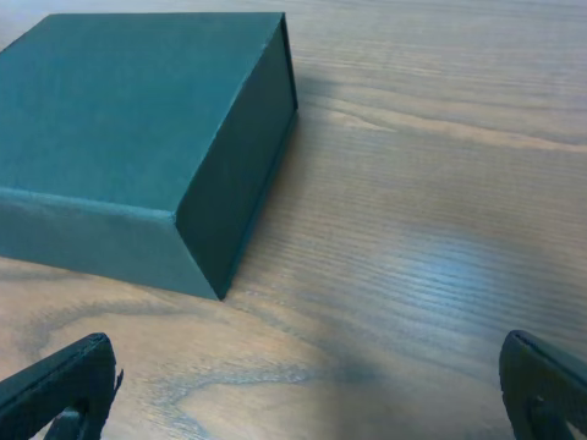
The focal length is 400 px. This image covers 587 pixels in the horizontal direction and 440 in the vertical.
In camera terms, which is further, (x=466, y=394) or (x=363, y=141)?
(x=363, y=141)

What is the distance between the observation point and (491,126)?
29.4cm

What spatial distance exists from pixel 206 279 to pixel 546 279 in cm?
18.7

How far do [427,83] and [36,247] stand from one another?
0.316 m

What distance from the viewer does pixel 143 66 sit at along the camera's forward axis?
249 millimetres

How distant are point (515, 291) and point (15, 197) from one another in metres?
0.265

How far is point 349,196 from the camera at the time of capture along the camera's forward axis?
271mm

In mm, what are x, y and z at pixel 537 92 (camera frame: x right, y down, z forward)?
(195, -102, 310)

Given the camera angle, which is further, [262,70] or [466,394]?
[262,70]

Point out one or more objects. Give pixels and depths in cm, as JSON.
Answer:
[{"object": "container", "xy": [119, 147], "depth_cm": 20.5}]

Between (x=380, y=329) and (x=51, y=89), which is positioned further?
(x=51, y=89)

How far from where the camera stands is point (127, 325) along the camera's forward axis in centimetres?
23.5

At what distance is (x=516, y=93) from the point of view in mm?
313

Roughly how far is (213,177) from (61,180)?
7.3 cm

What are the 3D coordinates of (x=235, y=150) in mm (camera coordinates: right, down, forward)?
(-33, -39, 226)

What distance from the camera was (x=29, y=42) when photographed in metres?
0.291

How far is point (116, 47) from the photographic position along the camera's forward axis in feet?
0.884

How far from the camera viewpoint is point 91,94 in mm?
237
